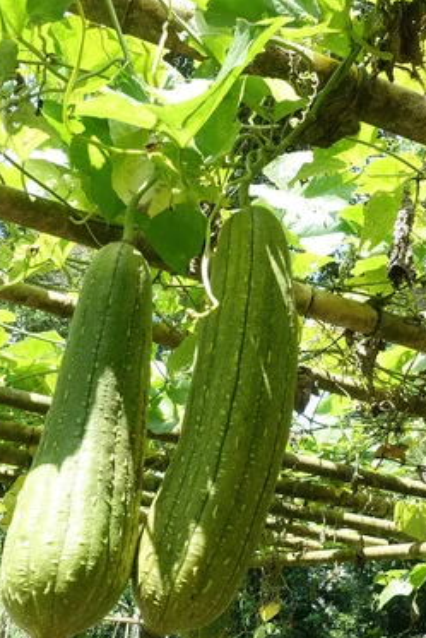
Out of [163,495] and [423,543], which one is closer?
[163,495]

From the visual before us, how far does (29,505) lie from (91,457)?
66mm

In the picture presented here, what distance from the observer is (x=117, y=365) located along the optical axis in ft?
2.97

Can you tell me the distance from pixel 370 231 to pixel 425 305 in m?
0.16

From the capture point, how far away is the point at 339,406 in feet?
8.79

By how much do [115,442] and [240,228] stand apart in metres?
0.29

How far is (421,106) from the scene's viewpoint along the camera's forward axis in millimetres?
1021

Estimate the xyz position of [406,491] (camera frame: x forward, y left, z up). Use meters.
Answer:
(2.82, -0.60, -0.54)

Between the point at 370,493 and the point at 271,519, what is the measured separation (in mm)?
432

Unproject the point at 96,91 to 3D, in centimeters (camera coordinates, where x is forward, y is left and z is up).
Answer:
(136, 17, 33)

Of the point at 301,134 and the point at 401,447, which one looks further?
the point at 401,447

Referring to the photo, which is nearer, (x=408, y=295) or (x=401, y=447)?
(x=408, y=295)

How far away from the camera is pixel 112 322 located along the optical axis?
3.06ft

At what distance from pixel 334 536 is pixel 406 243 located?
2.33m

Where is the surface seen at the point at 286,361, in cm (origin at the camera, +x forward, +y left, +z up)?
(90, -7, -4)

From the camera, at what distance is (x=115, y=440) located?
838 millimetres

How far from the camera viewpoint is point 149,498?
3.08 meters

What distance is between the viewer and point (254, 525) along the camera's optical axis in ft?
2.70

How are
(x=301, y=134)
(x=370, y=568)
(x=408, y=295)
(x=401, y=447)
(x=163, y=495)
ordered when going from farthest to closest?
(x=370, y=568) > (x=401, y=447) > (x=408, y=295) > (x=301, y=134) > (x=163, y=495)

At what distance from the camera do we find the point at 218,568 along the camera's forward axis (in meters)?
0.79

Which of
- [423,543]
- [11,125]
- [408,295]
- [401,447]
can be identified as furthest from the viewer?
[423,543]

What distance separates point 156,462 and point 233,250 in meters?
1.73

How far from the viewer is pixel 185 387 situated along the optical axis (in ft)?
7.08
